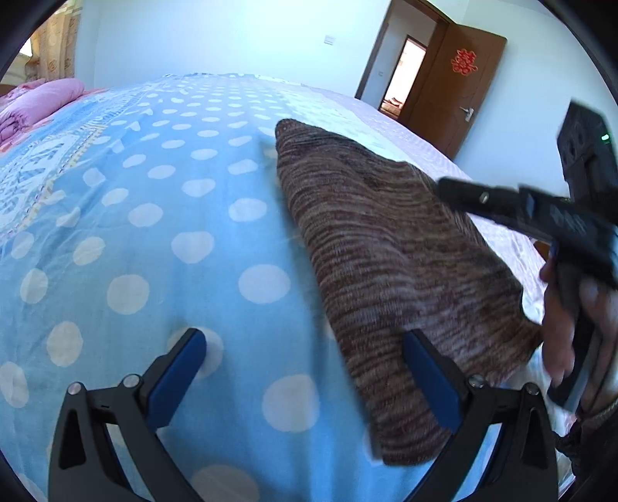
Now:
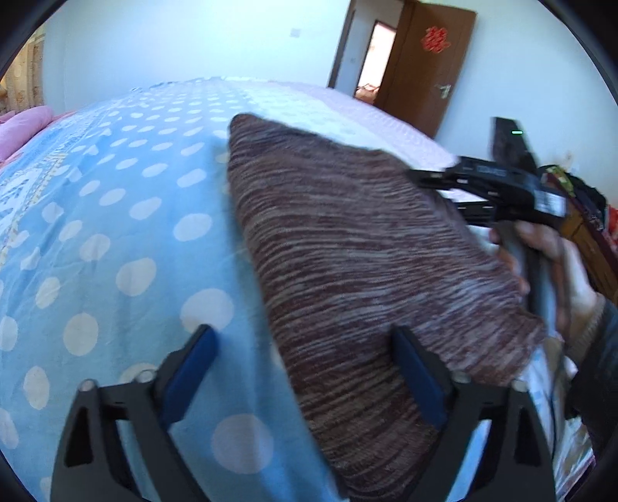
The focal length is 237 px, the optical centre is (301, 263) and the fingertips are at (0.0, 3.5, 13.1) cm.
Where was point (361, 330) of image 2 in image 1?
[398, 305]
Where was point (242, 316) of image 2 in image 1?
[297, 291]
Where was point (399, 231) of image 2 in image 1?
[420, 236]
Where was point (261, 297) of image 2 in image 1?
[315, 276]
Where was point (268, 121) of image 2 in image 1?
[310, 125]
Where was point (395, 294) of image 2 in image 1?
[419, 285]
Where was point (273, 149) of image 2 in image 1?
[315, 150]
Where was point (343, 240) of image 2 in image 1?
[381, 236]
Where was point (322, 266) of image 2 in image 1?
[368, 253]
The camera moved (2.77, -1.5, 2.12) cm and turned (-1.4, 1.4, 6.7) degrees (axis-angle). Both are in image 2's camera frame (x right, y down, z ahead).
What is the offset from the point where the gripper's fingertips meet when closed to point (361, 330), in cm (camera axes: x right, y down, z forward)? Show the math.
Same point in image 1: (398, 305)
Lens distortion: small
Without the rotation = (398, 305) rotated by (1.4, -1.4, -6.7) degrees = (395, 288)
Shift in y = 288 − 330 = -42 px
Pixels from centre = 288 − 263 = 25 px
Depth = (focal length × move down − pixels from centre × move ahead) ÷ shift = (237 × (-1.5) − 25 × 2.12) ÷ (-42) = (-355.5 − 53) ÷ (-42) = -408.5 ÷ (-42) = 9.7 cm
Right of the camera ≈ 2.6 cm
Down from the camera ≈ 2.9 cm
Offset = (right, down, depth) − fingertips = (2.6, 2.9, 9.7) − (0.0, 3.5, 13.1) = (2.6, -0.6, -3.4) cm
If I closed now, would that point be between the fingertips? maybe
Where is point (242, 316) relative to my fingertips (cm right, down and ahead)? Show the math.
Same point in image 1: (297, 291)
Lens distortion: small
Without the rotation = (297, 291) rotated by (1.4, -1.4, -6.7) degrees = (294, 286)
Shift in x = 294 − 242 = 52 px
Pixels from centre = 294 − 301 = -7 px
Depth = (focal length × move right − pixels from centre × move ahead) ÷ shift = (237 × 2.77 − (-7) × 2.12) ÷ 52 = (656.49 − (-14.84)) ÷ 52 = 671.33 ÷ 52 = 12.9 cm
Right of the camera ≈ -3.4 cm
Down from the camera ≈ 3.0 cm
Offset = (right, down, depth) − fingertips = (-3.4, 3.0, 12.9) − (0.0, 3.5, 13.1) = (-3.4, -0.5, -0.2) cm
If I closed now, would that point be between the fingertips? maybe
